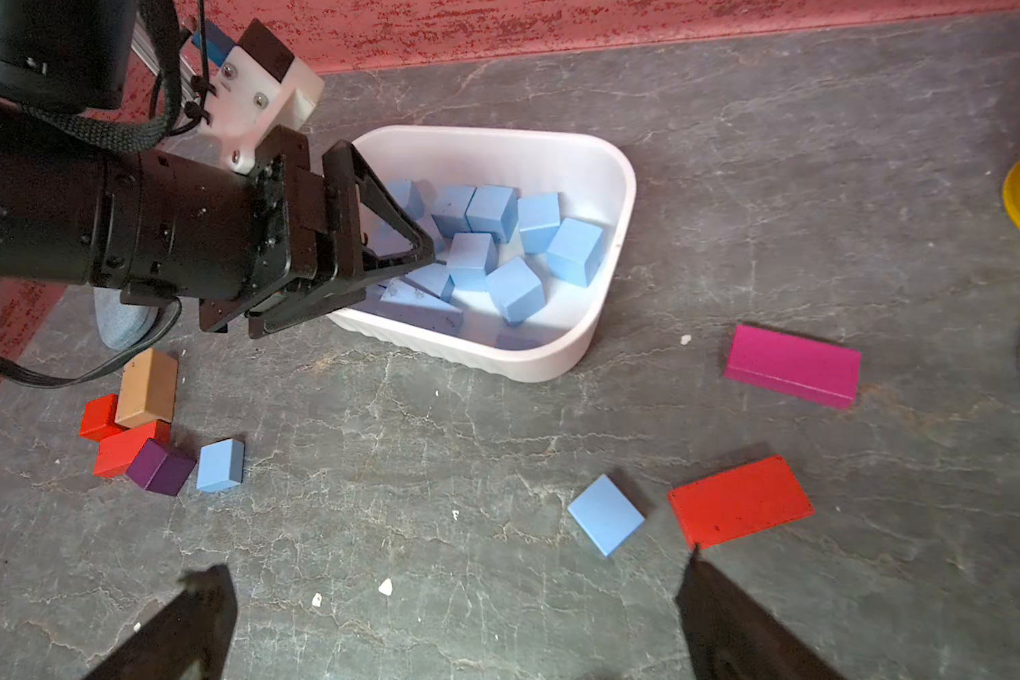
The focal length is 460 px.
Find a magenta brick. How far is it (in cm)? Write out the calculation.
Position in the image: (795, 366)
Opposite edges: (787, 394), (802, 336)
Span in pixels = sqrt((802 - 787)**2 + (394 - 336)**2) = 60 px
Actual span ~ 3.3 cm
Distance from the camera = focal length * actual span / span in pixels = 460 * 3.3 / 60 = 25.3 cm
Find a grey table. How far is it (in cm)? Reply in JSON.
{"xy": [441, 431], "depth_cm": 31.9}
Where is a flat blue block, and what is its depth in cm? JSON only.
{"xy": [607, 516], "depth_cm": 25.2}
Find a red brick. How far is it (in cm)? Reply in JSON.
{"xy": [740, 499], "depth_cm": 23.7}
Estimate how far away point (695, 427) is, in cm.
27.2
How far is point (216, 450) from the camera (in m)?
0.35
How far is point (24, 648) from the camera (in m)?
0.34
